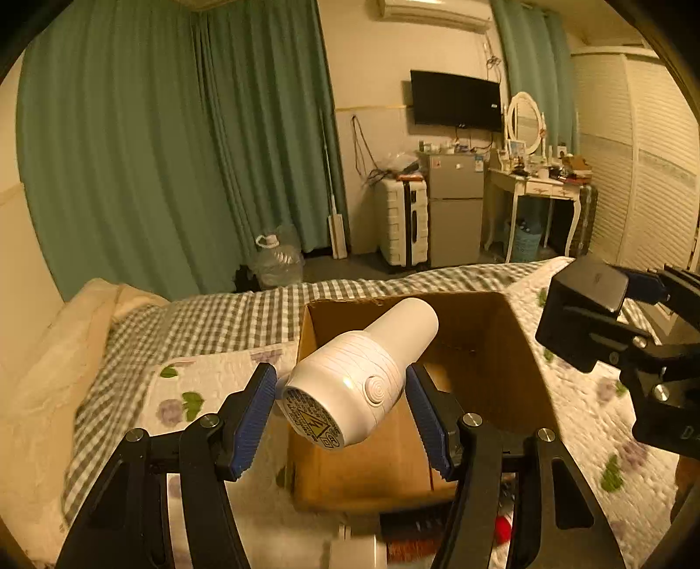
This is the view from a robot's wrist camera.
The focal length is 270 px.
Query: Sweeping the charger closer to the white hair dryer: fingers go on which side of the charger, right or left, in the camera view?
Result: Right.
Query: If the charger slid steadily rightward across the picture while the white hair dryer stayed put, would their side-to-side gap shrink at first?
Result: No.
